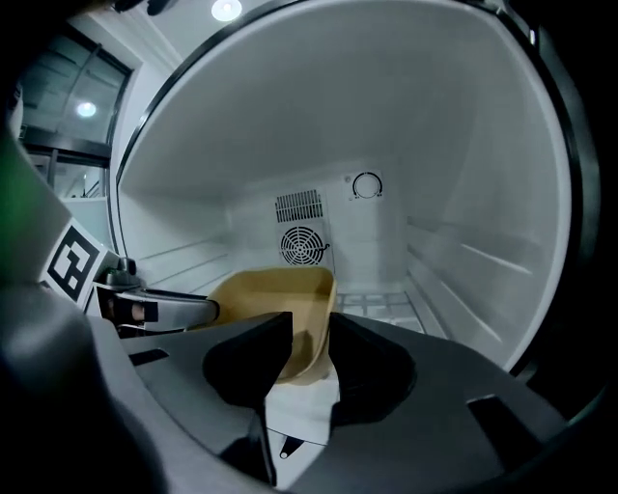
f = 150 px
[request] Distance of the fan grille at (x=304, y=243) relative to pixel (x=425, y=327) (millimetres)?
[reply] 211 millimetres
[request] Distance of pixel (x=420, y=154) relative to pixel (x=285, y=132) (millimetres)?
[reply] 138 millimetres
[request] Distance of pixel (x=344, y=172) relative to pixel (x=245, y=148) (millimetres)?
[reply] 148 millimetres
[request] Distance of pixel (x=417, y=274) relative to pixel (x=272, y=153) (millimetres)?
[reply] 242 millimetres
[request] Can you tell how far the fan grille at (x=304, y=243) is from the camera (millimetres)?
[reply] 252 millimetres
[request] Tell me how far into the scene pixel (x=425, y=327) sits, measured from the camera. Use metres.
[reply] 0.127 metres
